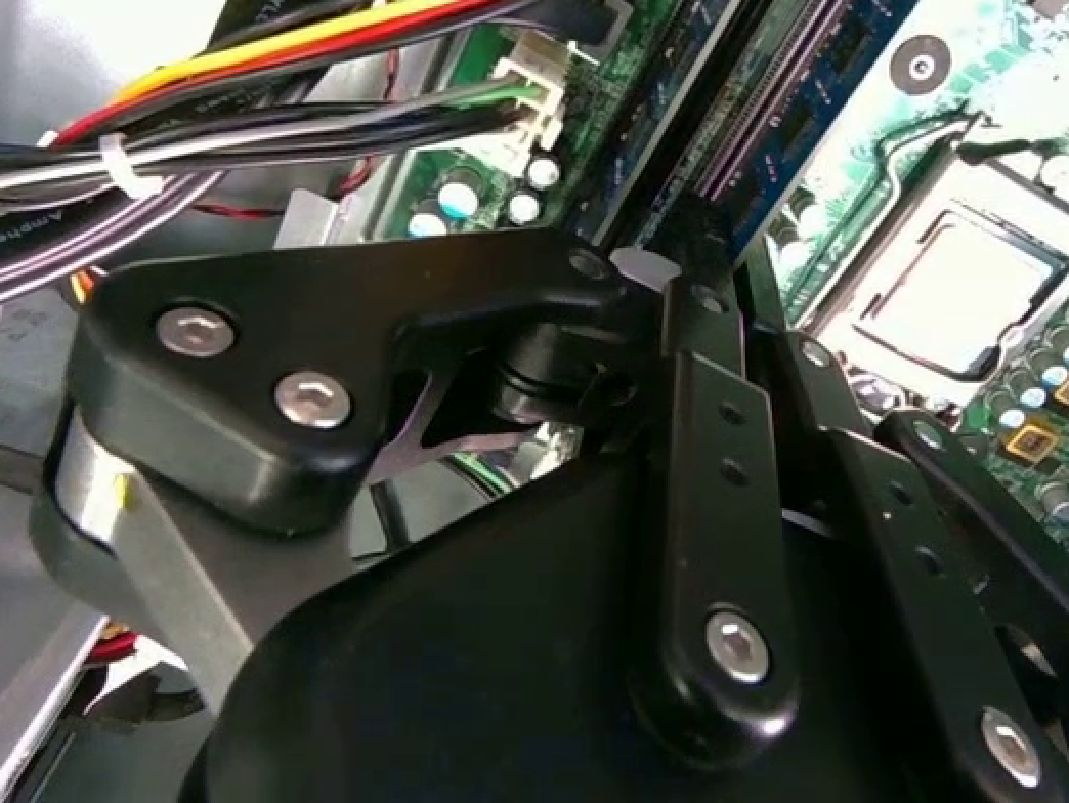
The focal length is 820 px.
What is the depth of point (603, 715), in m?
0.063
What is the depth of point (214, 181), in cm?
12.2
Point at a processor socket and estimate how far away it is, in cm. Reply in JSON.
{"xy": [967, 269], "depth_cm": 17.7}
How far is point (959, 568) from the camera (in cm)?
8.7
